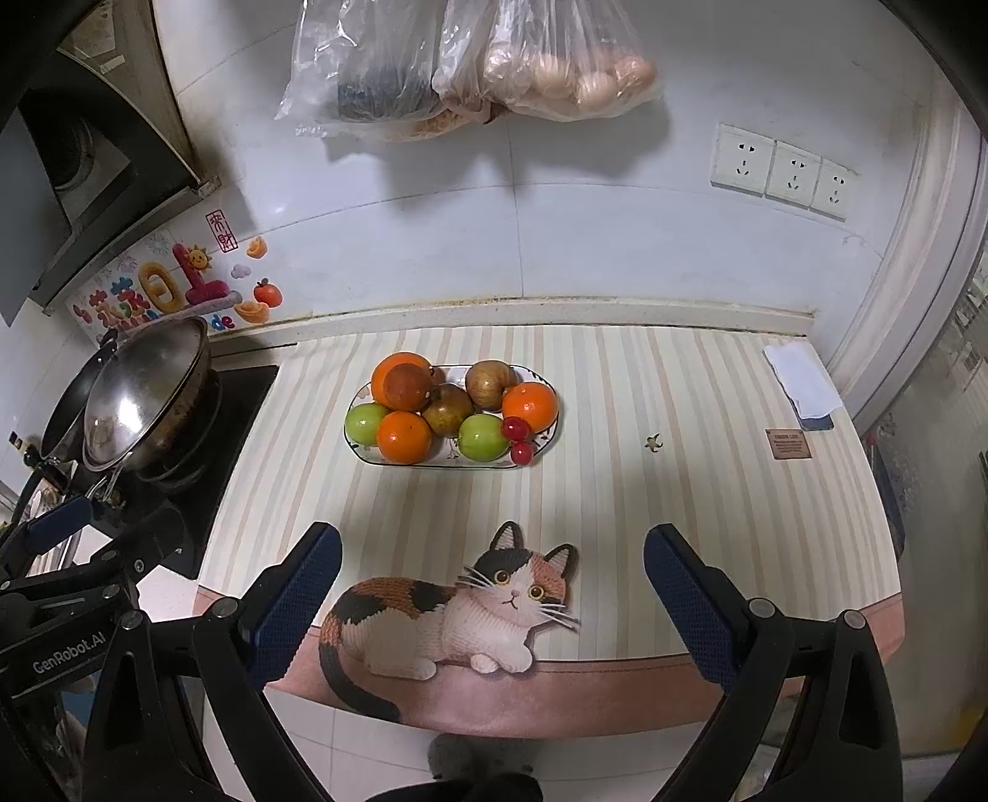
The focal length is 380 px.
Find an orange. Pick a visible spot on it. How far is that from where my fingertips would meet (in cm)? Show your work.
Where the fingertips would meet: at (494, 524), depth ≈ 12.9 cm
Orange: at (533, 402), depth ≈ 42.7 cm
Ahead = object depth - fingertip depth = 42.7 - 12.9 = 29.8 cm
Right of the fingertips ≈ 4.6 cm
Down from the fingertips ≈ -5.5 cm
Straight-line distance = sqrt(ahead^2 + right^2 + down^2) = sqrt(29.8^2 + 4.6^2 + (-5.5)^2) = 30.7 cm
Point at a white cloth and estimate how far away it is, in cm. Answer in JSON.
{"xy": [801, 374], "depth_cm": 45.7}
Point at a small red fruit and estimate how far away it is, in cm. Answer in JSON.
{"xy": [516, 430], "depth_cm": 41.0}
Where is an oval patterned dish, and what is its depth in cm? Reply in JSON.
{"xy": [444, 455], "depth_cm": 46.1}
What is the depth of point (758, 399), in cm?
46.3
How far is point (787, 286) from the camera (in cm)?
47.3
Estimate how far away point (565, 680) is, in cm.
30.2
